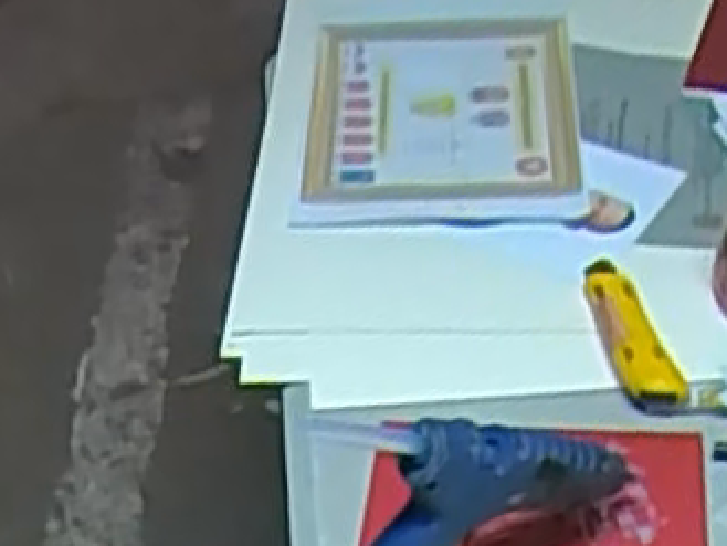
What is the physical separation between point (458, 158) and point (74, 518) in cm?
85.3

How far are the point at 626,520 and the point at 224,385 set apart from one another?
1.182 metres

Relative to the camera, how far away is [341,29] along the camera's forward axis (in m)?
1.335

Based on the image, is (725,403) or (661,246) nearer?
(725,403)

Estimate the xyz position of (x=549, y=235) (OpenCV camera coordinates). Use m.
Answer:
(0.131, -0.026, 1.081)

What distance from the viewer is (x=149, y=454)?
1.944 m

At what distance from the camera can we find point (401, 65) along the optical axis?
1260 mm

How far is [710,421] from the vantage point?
3.044ft

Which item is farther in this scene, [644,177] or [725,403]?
[644,177]

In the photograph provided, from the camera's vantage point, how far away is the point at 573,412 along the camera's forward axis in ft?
3.166

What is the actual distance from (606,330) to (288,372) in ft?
0.687

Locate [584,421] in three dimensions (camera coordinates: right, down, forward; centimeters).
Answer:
(14.0, 9.4, 96.5)

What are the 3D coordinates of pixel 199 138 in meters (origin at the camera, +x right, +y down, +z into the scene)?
(-0.254, -0.209, 2.425)

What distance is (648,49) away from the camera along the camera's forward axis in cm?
123.7

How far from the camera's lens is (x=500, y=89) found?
1229 mm

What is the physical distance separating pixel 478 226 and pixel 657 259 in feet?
0.426

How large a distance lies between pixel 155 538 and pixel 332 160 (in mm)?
773

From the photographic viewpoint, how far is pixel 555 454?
2.650 feet

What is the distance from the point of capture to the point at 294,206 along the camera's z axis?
3.732ft

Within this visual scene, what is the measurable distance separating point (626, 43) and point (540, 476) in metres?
0.563
